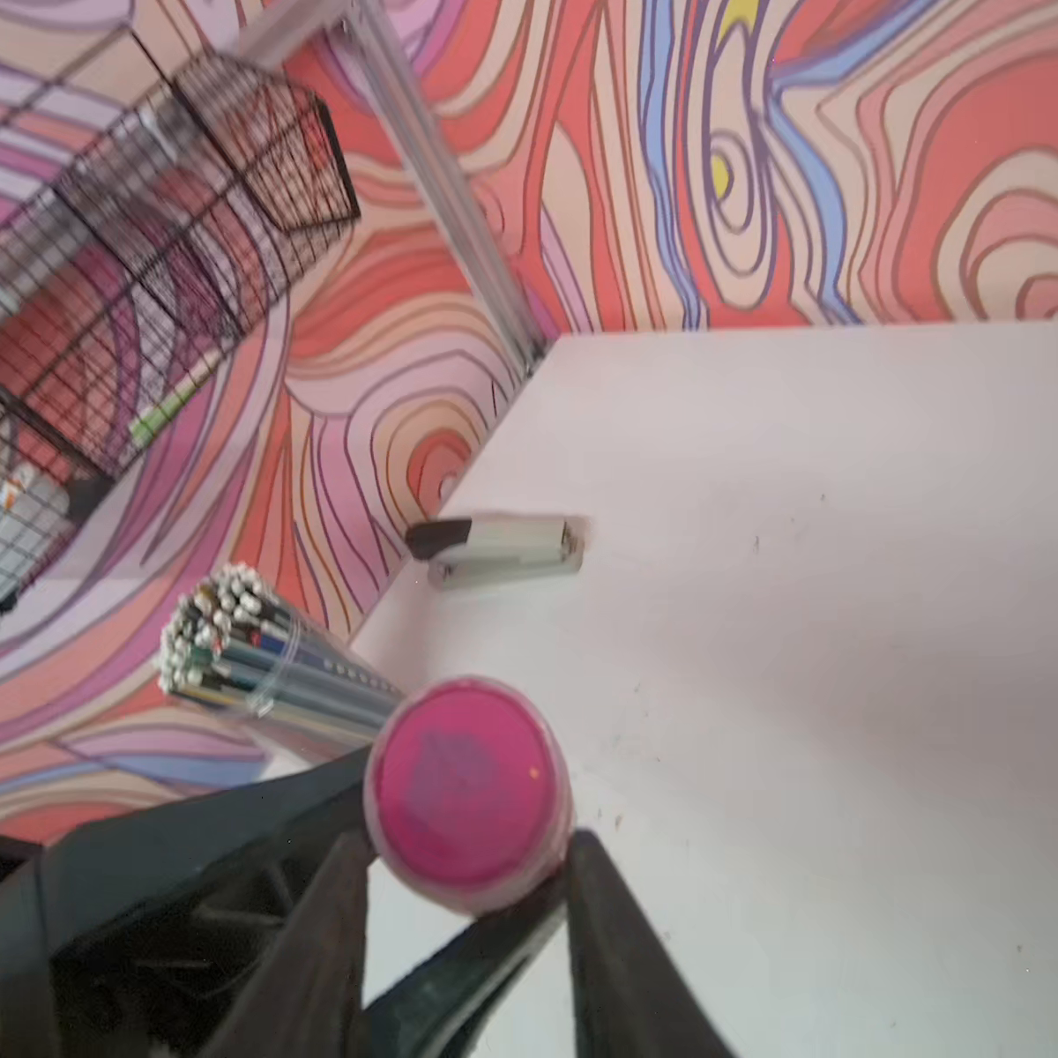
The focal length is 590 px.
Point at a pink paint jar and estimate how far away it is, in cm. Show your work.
Location: (466, 780)
Endpoints: (375, 847), (558, 748)
Size in pixels = sqrt((558 - 375)**2 + (847 - 748)**2) = 208 px
True size ~ 3.3 cm
Distance = focal length * true size / size in pixels = 590 * 3.3 / 208 = 9.4 cm
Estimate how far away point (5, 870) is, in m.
0.12
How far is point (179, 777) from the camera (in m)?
0.56
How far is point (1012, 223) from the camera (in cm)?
38.9
